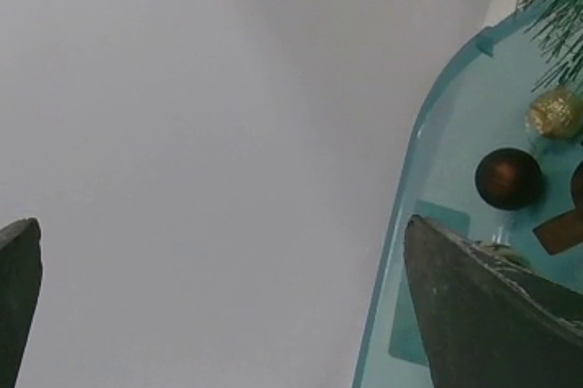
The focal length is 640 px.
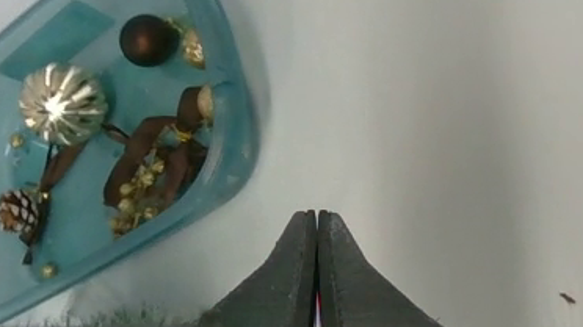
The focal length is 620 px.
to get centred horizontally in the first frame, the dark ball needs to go left.
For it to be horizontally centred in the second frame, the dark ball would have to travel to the right.
